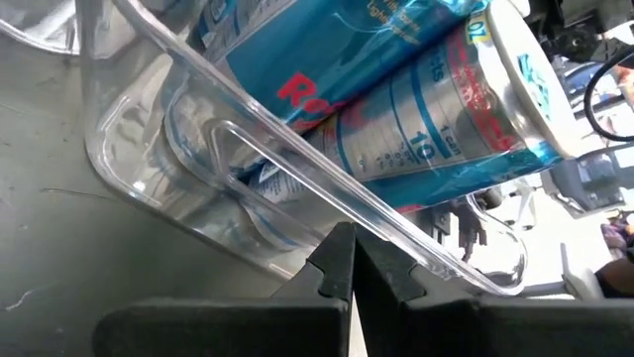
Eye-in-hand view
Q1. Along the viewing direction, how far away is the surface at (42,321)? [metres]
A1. around 0.110 metres

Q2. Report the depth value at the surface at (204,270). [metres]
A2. around 0.159 metres

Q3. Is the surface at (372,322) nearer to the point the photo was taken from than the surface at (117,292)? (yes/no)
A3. yes

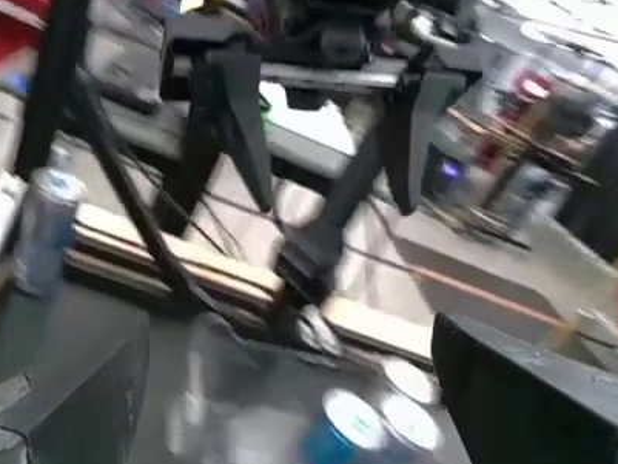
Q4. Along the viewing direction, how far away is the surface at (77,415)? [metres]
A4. around 0.068 metres

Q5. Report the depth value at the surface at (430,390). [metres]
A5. around 0.510 metres

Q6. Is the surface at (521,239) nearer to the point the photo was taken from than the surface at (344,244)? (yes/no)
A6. no

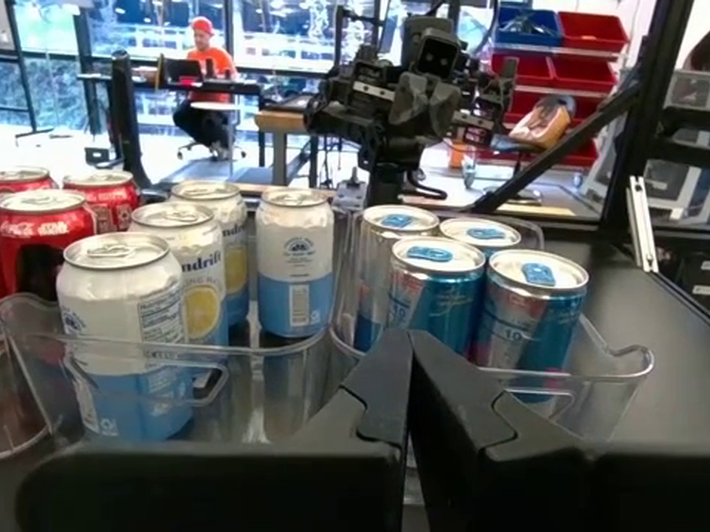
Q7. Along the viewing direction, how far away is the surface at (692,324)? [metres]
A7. around 0.443 metres

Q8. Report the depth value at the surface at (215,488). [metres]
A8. around 0.035 metres

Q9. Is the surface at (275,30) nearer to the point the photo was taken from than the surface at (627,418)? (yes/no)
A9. no

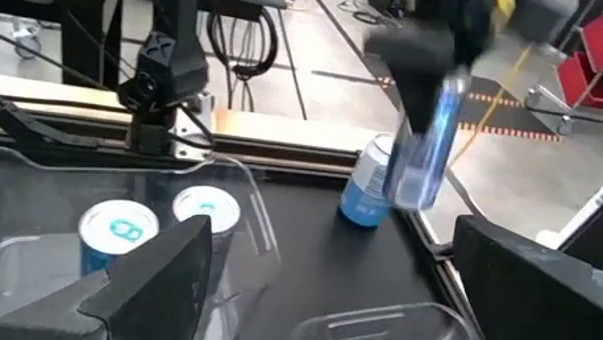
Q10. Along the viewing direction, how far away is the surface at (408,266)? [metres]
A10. around 0.572 metres

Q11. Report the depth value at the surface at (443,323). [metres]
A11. around 0.388 metres

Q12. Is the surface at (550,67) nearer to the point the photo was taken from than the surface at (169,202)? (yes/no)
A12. no

